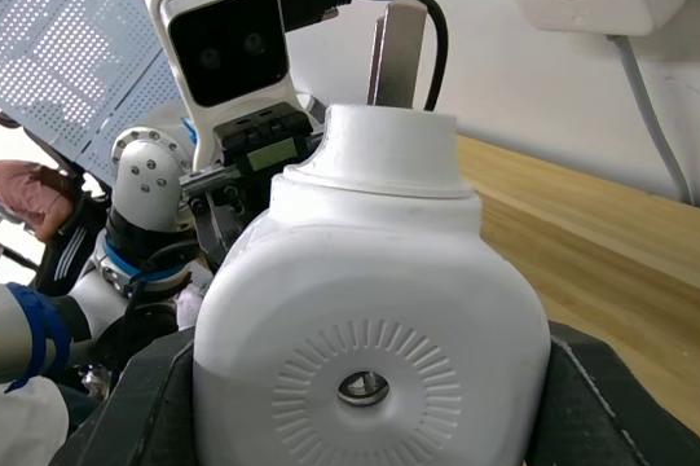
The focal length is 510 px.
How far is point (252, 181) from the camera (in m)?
0.192
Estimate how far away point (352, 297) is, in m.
0.075
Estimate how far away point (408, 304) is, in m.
0.075
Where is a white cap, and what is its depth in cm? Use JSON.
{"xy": [383, 150], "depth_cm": 7.9}
